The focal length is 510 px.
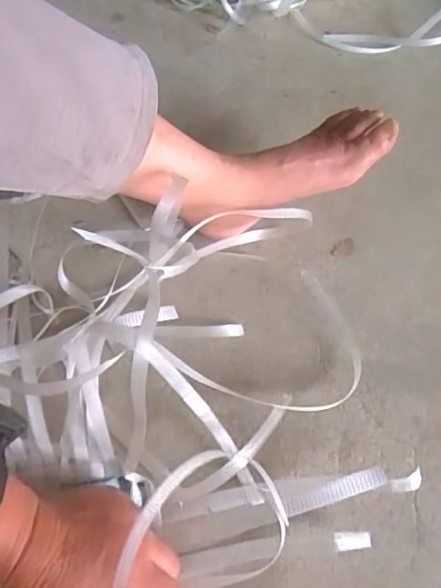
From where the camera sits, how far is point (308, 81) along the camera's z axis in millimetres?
611

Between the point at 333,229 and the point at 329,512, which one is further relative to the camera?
the point at 333,229

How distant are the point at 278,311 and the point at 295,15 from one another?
0.440 m

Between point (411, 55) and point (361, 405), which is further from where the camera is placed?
point (411, 55)

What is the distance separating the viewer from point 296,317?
19.15 inches

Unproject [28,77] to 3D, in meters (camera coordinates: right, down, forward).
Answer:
(-0.106, -0.120, 0.270)

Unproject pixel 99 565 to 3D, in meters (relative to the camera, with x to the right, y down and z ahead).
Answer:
(-0.074, 0.165, 0.355)

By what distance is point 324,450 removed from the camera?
44.1 cm

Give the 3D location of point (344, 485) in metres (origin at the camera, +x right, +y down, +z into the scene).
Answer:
(0.091, 0.134, 0.388)

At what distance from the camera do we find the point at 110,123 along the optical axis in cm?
31.9

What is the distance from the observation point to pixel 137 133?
338 mm

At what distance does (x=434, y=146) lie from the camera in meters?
0.573

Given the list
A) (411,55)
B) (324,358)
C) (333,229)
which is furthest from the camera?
(411,55)

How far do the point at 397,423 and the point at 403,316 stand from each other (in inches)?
3.92

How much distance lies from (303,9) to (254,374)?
0.518m

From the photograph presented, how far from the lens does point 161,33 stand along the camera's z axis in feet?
2.115

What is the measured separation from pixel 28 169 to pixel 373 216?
1.168 ft

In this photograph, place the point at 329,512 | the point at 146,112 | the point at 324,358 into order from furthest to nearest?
the point at 324,358 → the point at 329,512 → the point at 146,112

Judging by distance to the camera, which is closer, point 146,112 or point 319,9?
point 146,112

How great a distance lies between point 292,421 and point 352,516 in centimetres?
8.2

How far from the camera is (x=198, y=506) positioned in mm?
426

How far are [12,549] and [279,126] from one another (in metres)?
0.474

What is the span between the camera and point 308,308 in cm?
49.0
